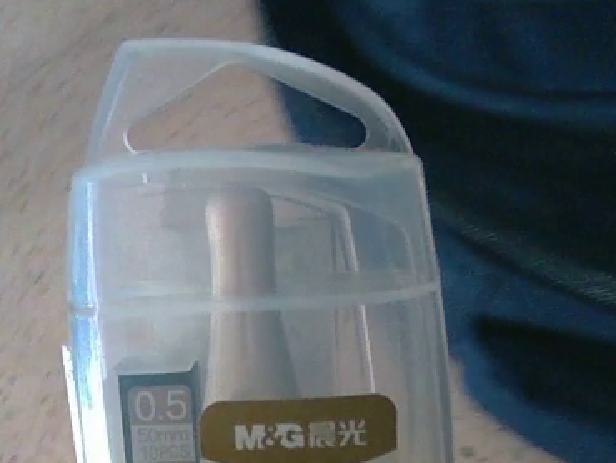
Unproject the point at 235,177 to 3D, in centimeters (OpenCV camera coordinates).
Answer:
(-0.8, -0.6, 7.5)

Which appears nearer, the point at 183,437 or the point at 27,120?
the point at 183,437

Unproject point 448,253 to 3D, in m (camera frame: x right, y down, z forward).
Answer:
(0.035, 0.006, 0.165)

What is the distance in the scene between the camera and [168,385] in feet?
0.230

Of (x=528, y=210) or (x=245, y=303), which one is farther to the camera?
(x=528, y=210)

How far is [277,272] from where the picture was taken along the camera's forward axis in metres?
0.073

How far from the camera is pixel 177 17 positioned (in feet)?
0.991

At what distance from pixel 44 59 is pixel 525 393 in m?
0.274

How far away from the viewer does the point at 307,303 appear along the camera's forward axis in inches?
2.85

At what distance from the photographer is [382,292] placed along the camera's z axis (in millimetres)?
76

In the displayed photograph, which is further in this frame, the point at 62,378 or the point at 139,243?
the point at 62,378

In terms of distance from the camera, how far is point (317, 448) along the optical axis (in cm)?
6.7

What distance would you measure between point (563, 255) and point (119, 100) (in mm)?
215

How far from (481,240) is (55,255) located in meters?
0.196

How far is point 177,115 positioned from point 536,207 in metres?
0.174

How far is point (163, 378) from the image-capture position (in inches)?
2.77

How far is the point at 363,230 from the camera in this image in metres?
0.077

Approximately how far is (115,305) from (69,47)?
0.918ft

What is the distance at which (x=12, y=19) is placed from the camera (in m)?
0.337

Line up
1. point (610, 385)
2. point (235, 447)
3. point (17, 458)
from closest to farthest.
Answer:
point (235, 447), point (610, 385), point (17, 458)

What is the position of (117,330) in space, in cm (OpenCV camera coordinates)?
(-2.2, 1.1, 7.2)

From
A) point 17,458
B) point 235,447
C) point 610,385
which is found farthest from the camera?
point 17,458

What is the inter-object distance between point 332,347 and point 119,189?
0.100 ft
